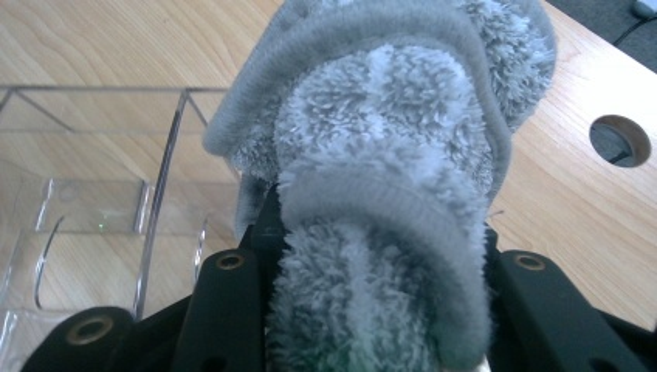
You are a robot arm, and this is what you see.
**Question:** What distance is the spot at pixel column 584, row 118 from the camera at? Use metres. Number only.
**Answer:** 0.290

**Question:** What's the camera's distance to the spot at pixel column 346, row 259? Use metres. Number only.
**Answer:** 0.065

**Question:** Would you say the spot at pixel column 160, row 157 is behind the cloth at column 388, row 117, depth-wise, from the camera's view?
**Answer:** Yes.

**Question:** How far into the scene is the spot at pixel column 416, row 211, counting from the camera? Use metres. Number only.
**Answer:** 0.061

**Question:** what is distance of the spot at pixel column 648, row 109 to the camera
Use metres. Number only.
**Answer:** 0.294

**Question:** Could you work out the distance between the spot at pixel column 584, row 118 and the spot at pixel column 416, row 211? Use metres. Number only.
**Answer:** 0.315

